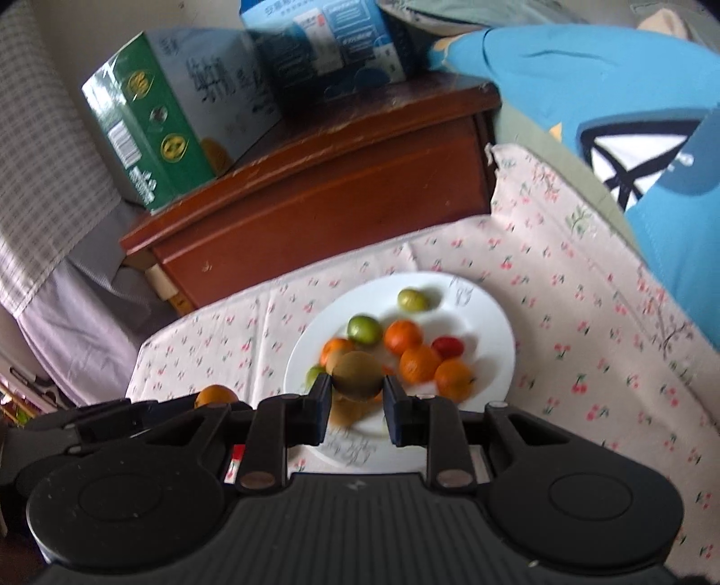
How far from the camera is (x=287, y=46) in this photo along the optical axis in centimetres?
43.2

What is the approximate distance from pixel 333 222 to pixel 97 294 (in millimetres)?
477

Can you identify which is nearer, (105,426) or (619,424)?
(105,426)

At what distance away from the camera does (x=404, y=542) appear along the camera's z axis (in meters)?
0.041

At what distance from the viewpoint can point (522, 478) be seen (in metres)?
0.053

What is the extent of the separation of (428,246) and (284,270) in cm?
18.7

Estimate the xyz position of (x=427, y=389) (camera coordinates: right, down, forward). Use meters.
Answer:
(0.058, 0.070, 0.256)

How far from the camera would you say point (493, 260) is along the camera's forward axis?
338mm

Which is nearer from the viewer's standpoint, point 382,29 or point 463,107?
point 463,107

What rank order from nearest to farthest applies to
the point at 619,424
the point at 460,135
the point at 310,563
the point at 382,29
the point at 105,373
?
the point at 310,563
the point at 619,424
the point at 460,135
the point at 382,29
the point at 105,373

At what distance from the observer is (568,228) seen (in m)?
0.240

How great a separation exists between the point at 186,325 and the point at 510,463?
495 mm

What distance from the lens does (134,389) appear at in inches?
15.83

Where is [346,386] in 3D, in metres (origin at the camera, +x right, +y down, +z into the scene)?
(-0.004, 0.036, 0.139)

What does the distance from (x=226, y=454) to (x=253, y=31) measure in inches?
25.00

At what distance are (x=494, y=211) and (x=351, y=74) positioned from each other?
12.63 inches

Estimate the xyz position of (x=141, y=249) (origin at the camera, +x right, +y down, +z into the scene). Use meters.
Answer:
(-0.280, -0.068, 0.371)

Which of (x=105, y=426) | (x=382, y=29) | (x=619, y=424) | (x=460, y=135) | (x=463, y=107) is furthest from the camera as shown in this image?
(x=382, y=29)

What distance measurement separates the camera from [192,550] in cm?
3.5

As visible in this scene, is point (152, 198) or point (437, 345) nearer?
point (437, 345)

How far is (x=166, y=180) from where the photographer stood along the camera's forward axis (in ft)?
1.043

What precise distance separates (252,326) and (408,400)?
33.7 cm

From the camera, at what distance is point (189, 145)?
11.63 inches
